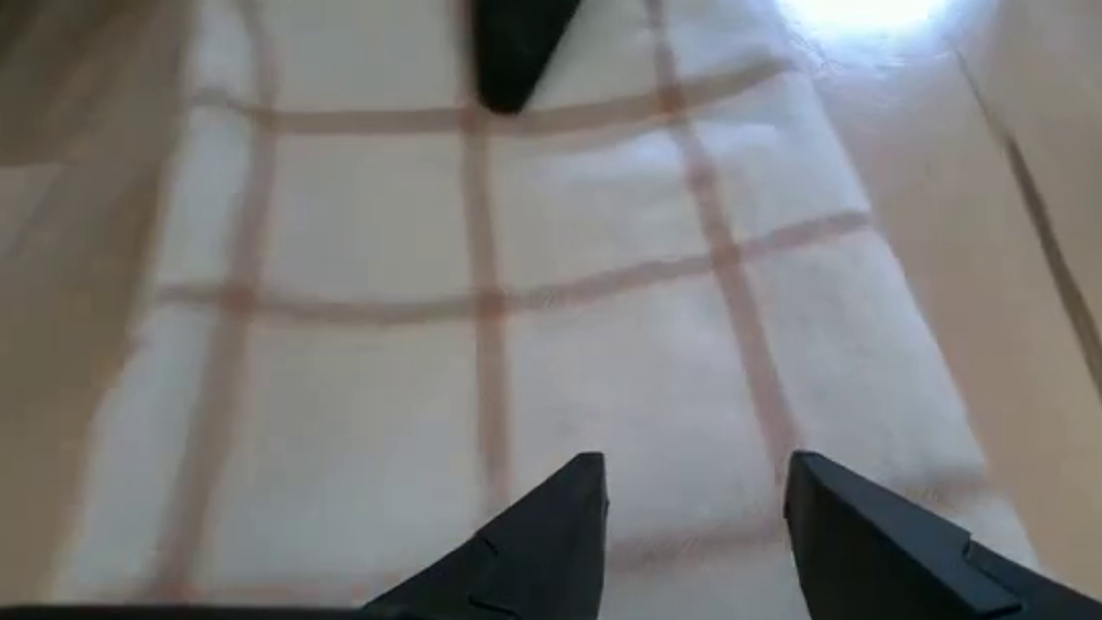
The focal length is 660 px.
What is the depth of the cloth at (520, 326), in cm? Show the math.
Physical size: about 19.9 cm
Edge pixels: (159, 238), (972, 437)
Size in the image = sqrt((972 - 159)^2 + (437 - 238)^2) = 837 px
Depth = focal length * physical size / size in the image = 660 * 19.9 / 837 = 15.7 cm
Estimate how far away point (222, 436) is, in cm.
14.0
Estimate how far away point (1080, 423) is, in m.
0.15
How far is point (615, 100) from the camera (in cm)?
19.2
